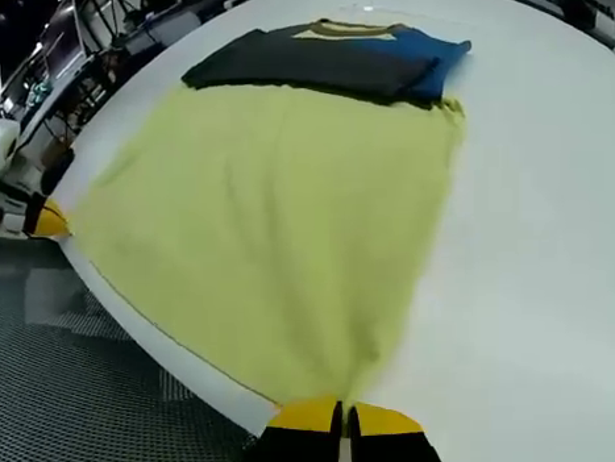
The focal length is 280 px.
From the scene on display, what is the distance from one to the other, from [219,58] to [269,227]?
313 mm

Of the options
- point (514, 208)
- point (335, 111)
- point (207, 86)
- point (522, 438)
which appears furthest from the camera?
point (207, 86)

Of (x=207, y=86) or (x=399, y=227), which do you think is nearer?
(x=399, y=227)

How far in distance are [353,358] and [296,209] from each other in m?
0.087

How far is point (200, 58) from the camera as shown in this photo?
39.5cm

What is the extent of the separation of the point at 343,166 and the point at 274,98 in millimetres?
113

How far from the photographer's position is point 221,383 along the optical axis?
0.424 ft

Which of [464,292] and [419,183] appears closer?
[464,292]

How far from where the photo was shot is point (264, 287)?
0.475 ft

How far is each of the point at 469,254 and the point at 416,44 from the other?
24.8 centimetres

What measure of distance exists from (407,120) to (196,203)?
16.2cm

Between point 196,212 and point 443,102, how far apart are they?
207 mm

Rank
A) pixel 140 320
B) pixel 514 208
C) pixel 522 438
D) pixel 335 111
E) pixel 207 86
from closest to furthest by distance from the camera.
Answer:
pixel 522 438
pixel 514 208
pixel 140 320
pixel 335 111
pixel 207 86

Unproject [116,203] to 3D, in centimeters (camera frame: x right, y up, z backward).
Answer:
(-18.5, 3.4, -22.3)

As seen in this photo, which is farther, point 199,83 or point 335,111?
point 199,83

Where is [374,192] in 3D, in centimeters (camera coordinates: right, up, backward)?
(3.8, 2.3, -15.6)

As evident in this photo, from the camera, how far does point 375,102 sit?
206mm

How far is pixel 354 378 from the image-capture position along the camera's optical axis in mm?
112

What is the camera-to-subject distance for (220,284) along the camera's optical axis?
0.152 metres

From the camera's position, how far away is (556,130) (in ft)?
0.542

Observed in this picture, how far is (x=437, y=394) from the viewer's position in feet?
0.337

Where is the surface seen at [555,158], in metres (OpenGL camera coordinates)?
(0.192, 0.069, -0.151)

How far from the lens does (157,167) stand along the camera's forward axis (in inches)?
8.97
